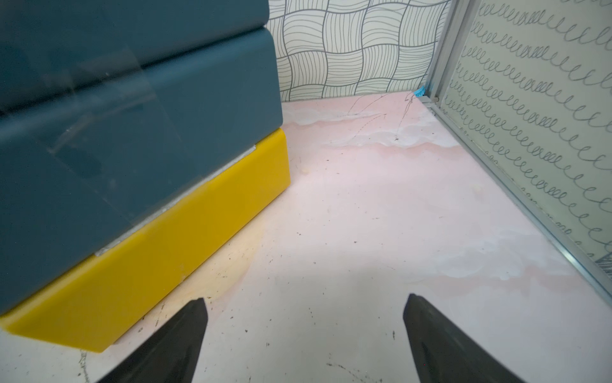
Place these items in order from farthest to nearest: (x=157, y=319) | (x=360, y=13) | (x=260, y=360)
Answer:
(x=360, y=13), (x=157, y=319), (x=260, y=360)

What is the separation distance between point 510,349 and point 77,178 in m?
0.279

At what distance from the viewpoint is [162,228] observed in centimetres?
14.8

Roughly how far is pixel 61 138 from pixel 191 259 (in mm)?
118

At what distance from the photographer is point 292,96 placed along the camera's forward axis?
0.442 m

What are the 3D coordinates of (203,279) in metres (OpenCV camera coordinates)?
(-0.090, 0.077, 0.193)

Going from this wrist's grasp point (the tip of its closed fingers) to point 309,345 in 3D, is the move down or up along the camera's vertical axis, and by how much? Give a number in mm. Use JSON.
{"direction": "down", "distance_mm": 57}

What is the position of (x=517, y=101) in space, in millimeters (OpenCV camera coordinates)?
(297, -111, 295)

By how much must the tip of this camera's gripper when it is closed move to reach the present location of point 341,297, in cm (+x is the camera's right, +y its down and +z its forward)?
(3.1, 3.4, 8.2)

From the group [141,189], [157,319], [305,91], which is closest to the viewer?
[141,189]

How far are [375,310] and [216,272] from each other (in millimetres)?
141

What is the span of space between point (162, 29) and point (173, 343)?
129 millimetres

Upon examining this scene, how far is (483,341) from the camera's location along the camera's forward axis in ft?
0.501

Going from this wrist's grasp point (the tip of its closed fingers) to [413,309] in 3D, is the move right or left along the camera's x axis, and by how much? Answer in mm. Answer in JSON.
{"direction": "right", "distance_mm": 46}

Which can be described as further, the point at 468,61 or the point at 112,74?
the point at 468,61

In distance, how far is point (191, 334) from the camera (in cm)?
8.5

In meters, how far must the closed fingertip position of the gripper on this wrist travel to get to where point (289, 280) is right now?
0.097

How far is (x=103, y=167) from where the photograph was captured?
109 mm

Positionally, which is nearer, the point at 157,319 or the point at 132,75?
the point at 132,75

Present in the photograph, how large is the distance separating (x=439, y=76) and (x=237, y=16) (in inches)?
16.93

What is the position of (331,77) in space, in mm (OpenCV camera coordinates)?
(55, -202, 423)

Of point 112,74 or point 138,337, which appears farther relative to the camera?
point 138,337

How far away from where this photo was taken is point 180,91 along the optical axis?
122 millimetres

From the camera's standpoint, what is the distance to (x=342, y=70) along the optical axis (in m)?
0.416

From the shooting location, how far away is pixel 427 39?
394 millimetres

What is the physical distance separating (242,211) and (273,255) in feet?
0.162

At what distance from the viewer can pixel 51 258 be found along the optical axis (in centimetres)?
10.8
